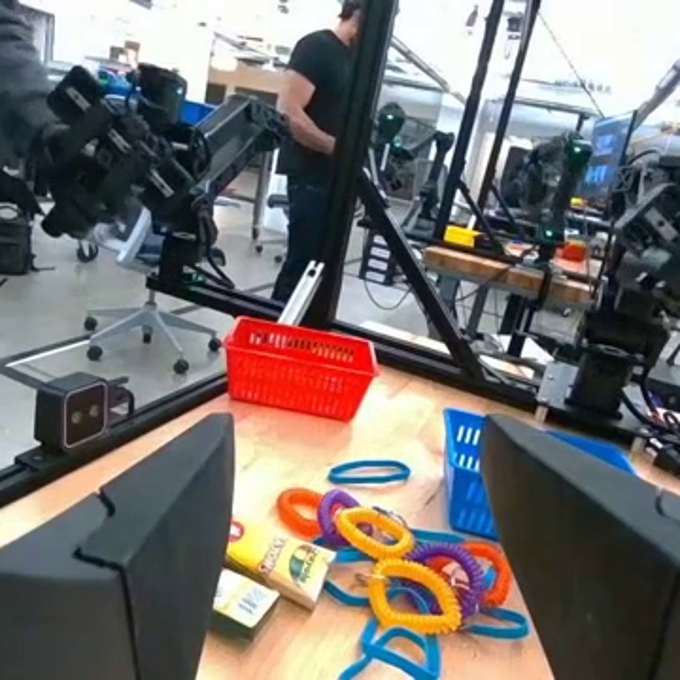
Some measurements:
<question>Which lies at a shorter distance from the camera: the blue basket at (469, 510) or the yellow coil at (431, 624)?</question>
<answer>The yellow coil.</answer>
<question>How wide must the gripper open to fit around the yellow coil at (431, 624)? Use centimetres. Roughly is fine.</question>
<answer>4 cm.</answer>
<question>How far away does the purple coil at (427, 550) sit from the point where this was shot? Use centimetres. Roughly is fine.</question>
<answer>38 cm.</answer>
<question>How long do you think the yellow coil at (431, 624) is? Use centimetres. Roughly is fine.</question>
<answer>5 cm.</answer>
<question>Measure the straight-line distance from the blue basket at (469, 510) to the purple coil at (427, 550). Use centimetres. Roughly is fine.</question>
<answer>8 cm.</answer>
